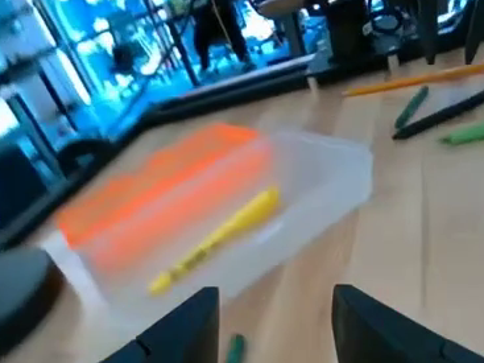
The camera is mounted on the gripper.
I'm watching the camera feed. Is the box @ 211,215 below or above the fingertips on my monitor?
Above.
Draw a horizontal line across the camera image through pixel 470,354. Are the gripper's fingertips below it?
No.
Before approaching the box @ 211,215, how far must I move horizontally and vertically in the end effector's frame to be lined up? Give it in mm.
Left by 36mm; down by 61mm.
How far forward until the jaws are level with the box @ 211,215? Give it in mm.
270mm.
